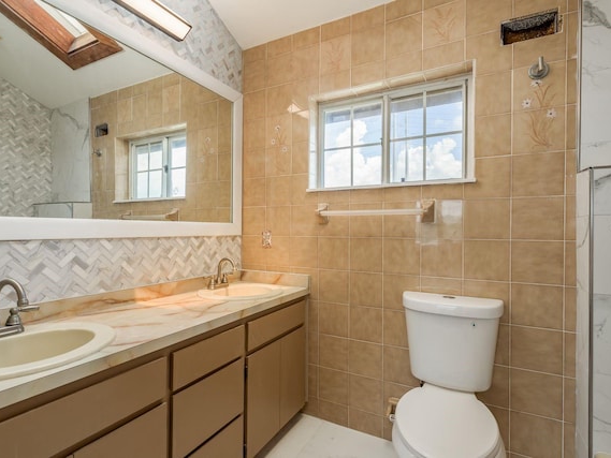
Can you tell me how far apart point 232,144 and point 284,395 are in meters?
1.60

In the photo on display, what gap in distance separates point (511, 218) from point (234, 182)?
164 cm

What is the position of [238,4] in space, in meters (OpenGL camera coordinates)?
(-0.41, 1.37, -1.98)

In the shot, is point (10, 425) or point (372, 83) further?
point (372, 83)

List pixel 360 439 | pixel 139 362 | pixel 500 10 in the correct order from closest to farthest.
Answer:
pixel 139 362 < pixel 500 10 < pixel 360 439

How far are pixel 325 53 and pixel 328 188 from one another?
0.83 m

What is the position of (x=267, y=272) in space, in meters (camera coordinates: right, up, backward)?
(-0.25, -0.29, -2.14)

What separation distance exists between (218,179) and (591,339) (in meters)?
2.06

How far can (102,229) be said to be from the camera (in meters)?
1.47

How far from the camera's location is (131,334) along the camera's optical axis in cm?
110

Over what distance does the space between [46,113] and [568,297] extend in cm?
234

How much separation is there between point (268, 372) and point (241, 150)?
56.9 inches

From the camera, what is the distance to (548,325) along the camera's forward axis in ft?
4.83

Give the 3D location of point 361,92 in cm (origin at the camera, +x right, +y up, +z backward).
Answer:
(34, 83, -196)

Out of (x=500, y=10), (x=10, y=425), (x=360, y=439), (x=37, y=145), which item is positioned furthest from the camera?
(x=360, y=439)

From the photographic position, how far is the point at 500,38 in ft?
5.08

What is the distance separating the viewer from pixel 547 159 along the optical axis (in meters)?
1.47

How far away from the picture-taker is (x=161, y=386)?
110cm

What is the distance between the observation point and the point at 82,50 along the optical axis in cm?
141

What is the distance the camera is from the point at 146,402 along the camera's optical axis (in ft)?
3.43

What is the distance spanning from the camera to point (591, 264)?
1.32 m

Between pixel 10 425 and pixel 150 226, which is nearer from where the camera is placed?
pixel 10 425
